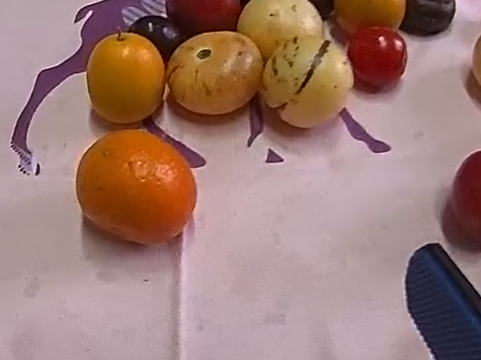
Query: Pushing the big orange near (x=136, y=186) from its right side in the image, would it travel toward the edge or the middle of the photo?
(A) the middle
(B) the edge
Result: B
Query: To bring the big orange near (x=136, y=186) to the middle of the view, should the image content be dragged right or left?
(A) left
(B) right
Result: B
